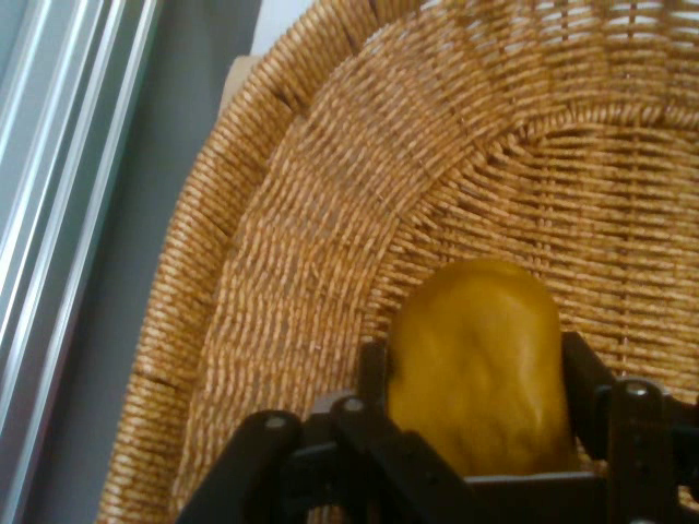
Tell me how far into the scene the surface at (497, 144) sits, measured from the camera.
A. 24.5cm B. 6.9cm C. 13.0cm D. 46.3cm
A. 24.5cm
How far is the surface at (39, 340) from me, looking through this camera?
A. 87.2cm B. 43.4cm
B. 43.4cm
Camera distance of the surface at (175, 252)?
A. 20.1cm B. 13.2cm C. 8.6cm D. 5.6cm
A. 20.1cm
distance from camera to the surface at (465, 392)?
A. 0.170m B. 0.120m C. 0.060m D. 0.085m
A. 0.170m
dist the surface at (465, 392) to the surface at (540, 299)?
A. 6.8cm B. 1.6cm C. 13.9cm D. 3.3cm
D. 3.3cm
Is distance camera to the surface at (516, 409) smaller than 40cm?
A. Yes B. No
A. Yes
